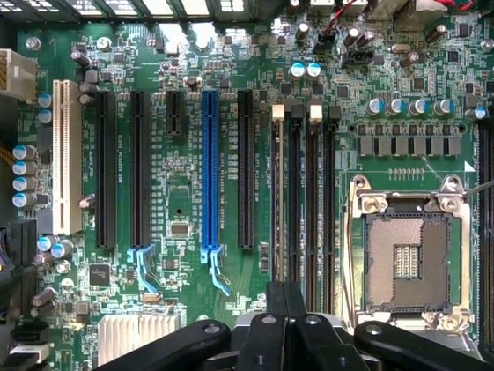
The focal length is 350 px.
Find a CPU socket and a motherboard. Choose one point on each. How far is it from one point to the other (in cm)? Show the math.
CPU socket: pixel (408, 252), depth ≈ 20.5 cm
Motherboard: pixel (187, 212), depth ≈ 20.5 cm
Gap across the image ≈ 13.3 cm
Depth gap = 20.5 - 20.5 = 0.0 cm
Straight-line distance = √(gap across the image² + depth gap²) = √(13.3² + 0.0²) = 13.3 cm
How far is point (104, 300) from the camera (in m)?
0.204
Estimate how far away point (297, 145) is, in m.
0.204
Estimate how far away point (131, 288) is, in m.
0.204
